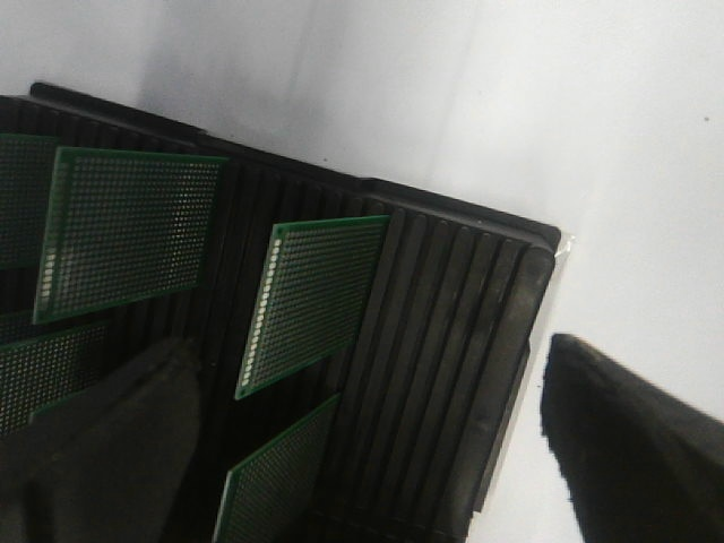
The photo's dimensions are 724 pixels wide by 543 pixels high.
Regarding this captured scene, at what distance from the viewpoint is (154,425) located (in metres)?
0.09

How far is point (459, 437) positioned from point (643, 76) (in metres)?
0.18

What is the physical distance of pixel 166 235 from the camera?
0.23 meters

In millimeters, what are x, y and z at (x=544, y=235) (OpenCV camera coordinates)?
(84, -5, 259)

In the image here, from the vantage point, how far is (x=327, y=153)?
0.883ft

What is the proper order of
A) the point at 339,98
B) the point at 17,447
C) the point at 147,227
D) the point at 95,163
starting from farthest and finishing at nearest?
the point at 339,98 > the point at 147,227 > the point at 95,163 > the point at 17,447

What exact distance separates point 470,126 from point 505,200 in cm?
3.9

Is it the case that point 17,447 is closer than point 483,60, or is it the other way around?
point 17,447

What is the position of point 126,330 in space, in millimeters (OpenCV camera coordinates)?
(-110, 39, 260)

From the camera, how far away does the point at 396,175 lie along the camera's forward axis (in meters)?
0.27

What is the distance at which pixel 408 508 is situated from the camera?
0.26m

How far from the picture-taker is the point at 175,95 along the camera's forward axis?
0.902 ft

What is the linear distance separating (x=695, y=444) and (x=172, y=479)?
0.268 ft

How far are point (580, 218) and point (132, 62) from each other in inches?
9.01

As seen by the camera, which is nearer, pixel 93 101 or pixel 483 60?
pixel 483 60

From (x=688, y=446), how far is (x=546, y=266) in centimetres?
16.2

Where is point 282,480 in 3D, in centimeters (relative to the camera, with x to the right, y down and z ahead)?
(-3.3, 9.5, 22.7)

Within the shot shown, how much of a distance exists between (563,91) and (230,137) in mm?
159

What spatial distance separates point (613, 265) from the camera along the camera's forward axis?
0.26 m

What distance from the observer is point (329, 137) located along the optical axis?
0.880 feet

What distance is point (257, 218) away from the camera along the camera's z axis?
0.24 m

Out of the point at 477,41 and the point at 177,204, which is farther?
the point at 477,41

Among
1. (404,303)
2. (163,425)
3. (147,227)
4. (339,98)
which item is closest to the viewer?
(163,425)
